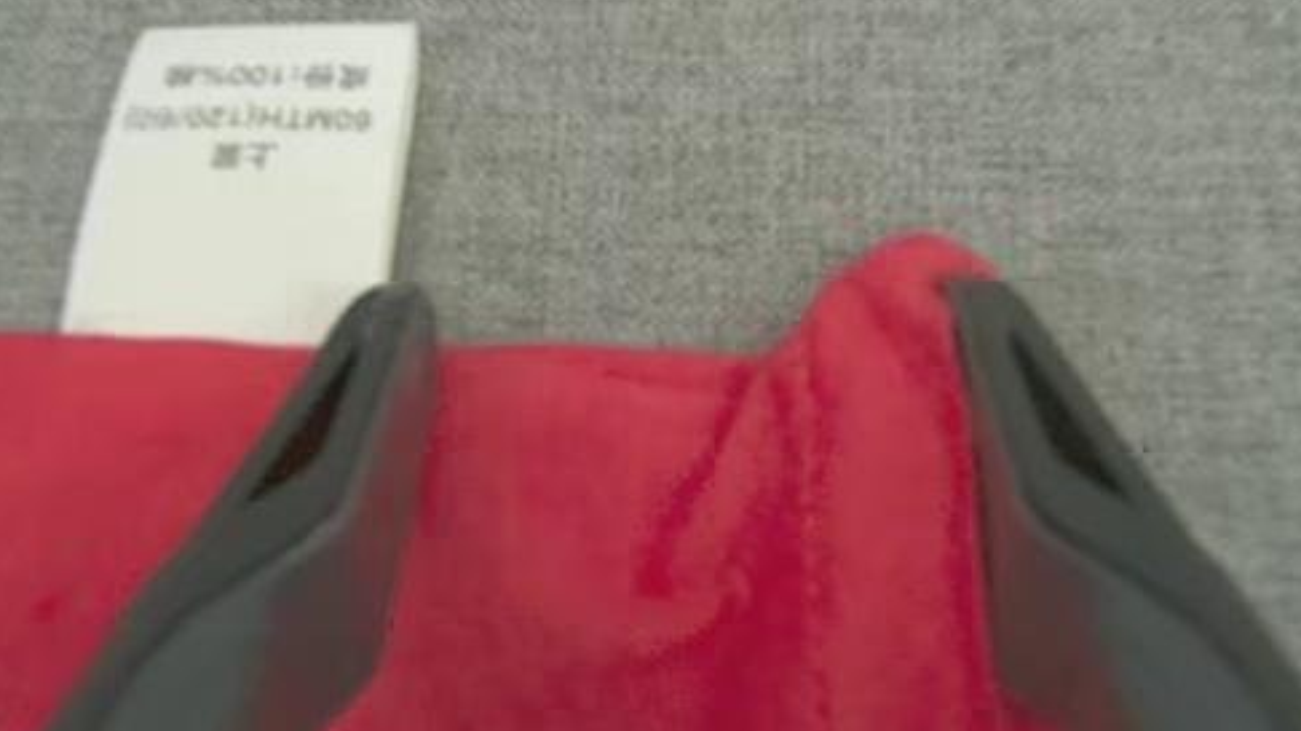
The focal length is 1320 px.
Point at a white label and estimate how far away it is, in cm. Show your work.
Location: (242, 207)
Endpoints: (93, 171), (401, 187)
Apparent span = sqrt((401 - 93)^2 + (187 - 171)^2) = 308 px
Actual span ≈ 2.8 cm
Distance from the camera = focal length * actual span / apparent span = 1320 * 2.8 / 308 = 12.0 cm
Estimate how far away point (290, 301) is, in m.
0.112
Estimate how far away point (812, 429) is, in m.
0.105
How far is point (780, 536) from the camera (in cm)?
10.3
